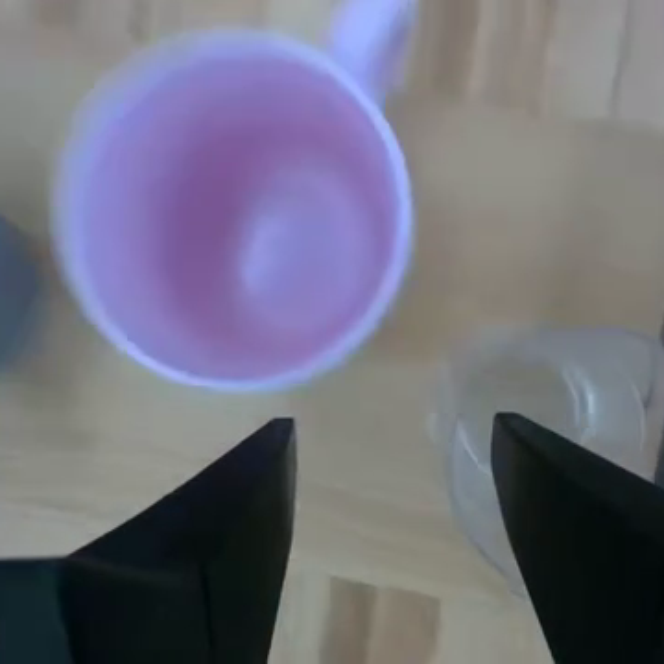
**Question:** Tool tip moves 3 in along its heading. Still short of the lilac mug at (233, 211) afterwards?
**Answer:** yes

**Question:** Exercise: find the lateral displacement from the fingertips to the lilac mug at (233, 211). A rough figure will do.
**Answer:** For the lilac mug at (233, 211): 5 cm to the left.

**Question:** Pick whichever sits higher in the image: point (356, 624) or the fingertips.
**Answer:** The fingertips are higher in the image.

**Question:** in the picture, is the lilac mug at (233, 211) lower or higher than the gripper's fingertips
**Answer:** The lilac mug at (233, 211) is higher in the picture.

